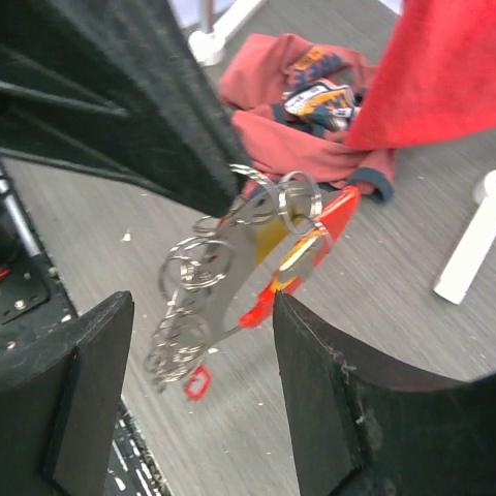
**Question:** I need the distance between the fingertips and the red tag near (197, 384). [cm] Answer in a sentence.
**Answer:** The fingertips are 34 centimetres from the red tag near (197, 384).

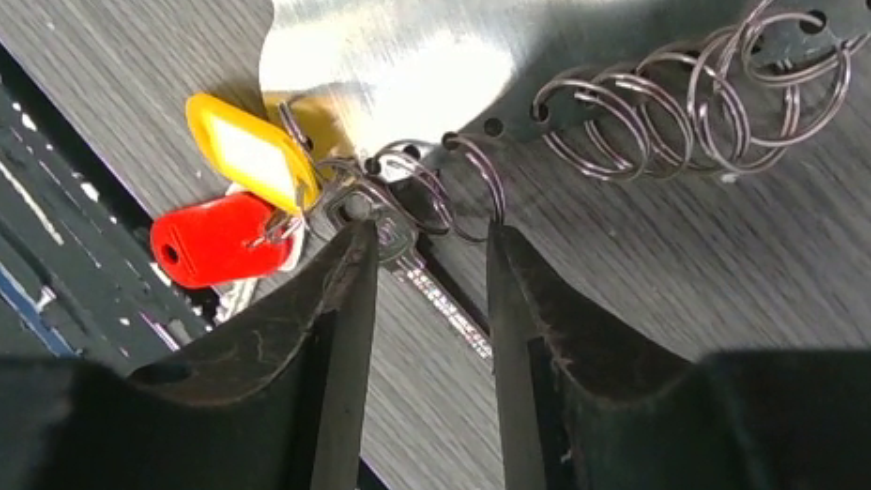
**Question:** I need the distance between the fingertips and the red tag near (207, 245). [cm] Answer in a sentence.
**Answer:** The fingertips are 7 centimetres from the red tag near (207, 245).

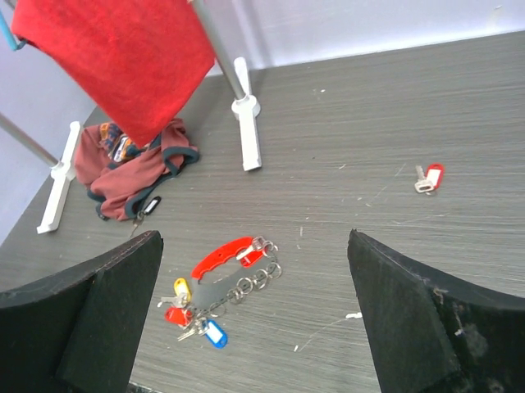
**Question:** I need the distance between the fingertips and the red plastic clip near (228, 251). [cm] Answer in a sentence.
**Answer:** The fingertips are 39 centimetres from the red plastic clip near (228, 251).

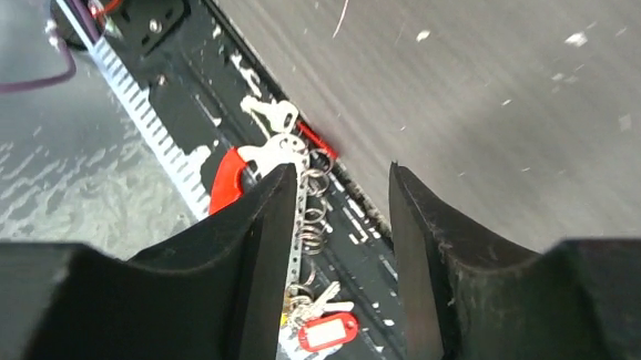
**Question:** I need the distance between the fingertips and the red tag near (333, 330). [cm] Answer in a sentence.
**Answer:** The fingertips are 25 centimetres from the red tag near (333, 330).

